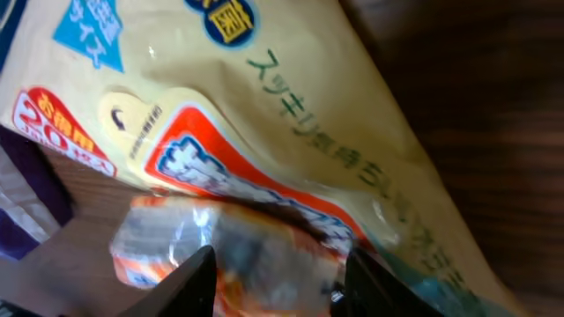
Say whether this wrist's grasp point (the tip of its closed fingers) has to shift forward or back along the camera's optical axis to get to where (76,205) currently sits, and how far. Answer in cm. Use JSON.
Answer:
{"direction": "forward", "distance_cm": 13.2}

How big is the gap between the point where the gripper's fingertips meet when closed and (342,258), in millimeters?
23

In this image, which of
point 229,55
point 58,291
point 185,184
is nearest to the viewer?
point 229,55

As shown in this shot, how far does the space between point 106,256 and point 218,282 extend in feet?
0.766

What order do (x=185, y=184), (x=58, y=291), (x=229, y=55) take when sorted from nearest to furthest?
1. (x=229, y=55)
2. (x=185, y=184)
3. (x=58, y=291)

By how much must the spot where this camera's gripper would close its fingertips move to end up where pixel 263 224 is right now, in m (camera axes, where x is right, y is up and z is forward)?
(-0.005, 0.014, -0.005)

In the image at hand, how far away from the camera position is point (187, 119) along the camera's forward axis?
0.070m

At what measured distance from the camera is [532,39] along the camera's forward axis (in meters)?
0.074

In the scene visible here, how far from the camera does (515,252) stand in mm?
110

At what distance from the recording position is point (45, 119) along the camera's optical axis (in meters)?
0.084

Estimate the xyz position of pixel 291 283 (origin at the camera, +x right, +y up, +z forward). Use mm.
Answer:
(4, -41, 93)

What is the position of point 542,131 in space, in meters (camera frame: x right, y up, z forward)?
(0.079, 0.008, 0.085)

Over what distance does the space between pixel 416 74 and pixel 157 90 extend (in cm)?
7.5

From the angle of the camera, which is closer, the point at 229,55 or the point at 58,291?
the point at 229,55

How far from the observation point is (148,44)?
67 mm

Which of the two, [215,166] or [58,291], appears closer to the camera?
[215,166]

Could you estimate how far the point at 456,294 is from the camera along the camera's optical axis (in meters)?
0.085

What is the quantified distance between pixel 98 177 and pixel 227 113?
16.6 cm

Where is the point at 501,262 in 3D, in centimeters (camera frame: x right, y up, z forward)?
(9.0, -4.3, 11.5)

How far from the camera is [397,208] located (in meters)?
0.079

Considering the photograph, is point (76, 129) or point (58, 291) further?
point (58, 291)

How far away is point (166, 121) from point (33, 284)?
1.823 ft

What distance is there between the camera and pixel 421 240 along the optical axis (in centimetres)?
8.1

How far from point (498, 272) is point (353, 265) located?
0.078 metres

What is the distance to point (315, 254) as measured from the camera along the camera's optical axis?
0.097 m

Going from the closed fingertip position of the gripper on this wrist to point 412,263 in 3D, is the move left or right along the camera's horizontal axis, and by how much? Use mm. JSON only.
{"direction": "right", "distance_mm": 39}
